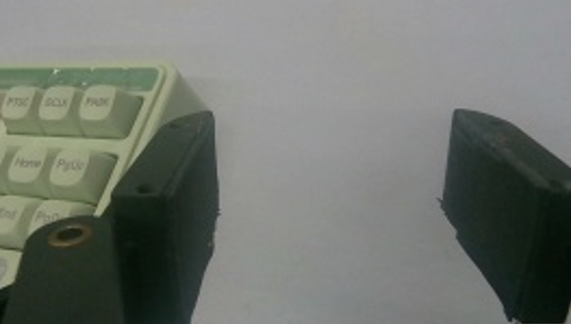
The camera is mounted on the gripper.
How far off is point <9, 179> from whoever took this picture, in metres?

0.169 metres.

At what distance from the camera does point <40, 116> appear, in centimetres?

18.1 centimetres.

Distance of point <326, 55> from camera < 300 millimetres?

Yep.

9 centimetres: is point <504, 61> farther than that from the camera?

Yep.

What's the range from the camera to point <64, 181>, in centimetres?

16.2 centimetres.

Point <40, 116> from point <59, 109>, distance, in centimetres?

0.8 centimetres.

